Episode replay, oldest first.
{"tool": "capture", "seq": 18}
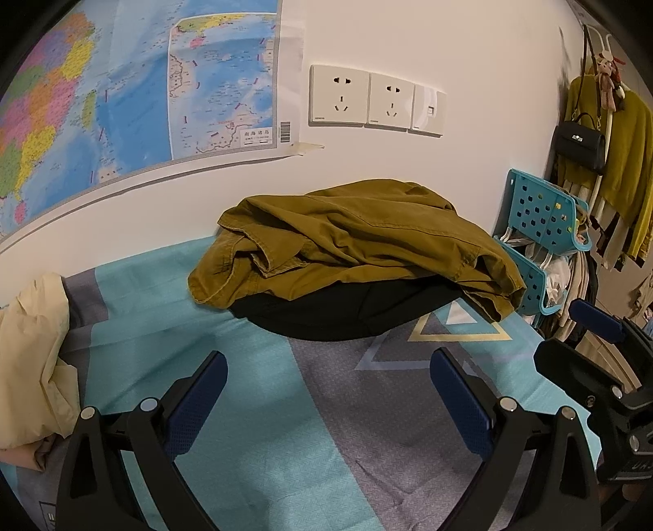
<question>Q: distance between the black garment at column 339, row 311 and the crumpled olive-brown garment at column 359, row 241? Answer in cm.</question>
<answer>Roughly 8.0 cm in a straight line.</answer>
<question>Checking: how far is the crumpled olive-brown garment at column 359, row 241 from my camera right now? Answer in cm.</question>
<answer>Approximately 27.5 cm.</answer>
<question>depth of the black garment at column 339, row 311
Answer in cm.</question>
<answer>Approximately 26.0 cm.</answer>
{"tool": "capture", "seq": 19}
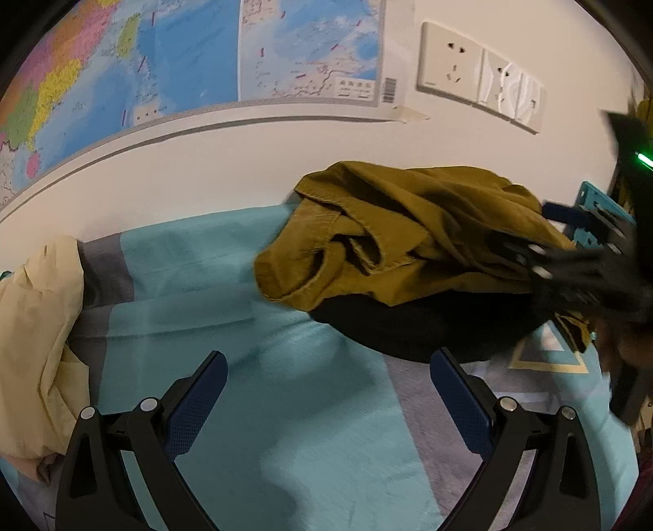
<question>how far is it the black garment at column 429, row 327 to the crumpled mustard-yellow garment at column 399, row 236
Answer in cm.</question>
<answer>Looks like 8.0 cm.</answer>
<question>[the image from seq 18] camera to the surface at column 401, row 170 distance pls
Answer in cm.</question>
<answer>Estimated at 37.9 cm.</answer>
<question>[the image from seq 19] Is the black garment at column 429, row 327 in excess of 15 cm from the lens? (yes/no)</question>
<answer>yes</answer>
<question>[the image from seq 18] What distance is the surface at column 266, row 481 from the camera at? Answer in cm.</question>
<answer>Its depth is about 13.6 cm.</answer>
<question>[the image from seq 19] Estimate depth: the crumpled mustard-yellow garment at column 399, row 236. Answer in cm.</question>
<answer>17.2 cm from the camera.</answer>
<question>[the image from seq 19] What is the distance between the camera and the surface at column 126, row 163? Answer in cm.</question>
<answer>The camera is 17.9 cm from the surface at column 126, row 163.</answer>
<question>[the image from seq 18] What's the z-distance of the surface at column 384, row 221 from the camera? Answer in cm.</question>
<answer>27.6 cm from the camera.</answer>
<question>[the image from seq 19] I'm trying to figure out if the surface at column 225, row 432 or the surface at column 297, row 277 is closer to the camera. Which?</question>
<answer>Should be the surface at column 225, row 432.</answer>
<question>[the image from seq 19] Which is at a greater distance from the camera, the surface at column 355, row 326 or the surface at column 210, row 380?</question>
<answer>The surface at column 355, row 326.</answer>
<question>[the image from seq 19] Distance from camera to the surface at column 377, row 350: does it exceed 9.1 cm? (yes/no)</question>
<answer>yes</answer>
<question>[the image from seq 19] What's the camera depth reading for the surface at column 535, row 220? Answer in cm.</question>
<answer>19.8 cm or so.</answer>
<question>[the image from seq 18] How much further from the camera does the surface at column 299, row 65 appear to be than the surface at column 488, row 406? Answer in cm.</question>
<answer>by 17.0 cm</answer>
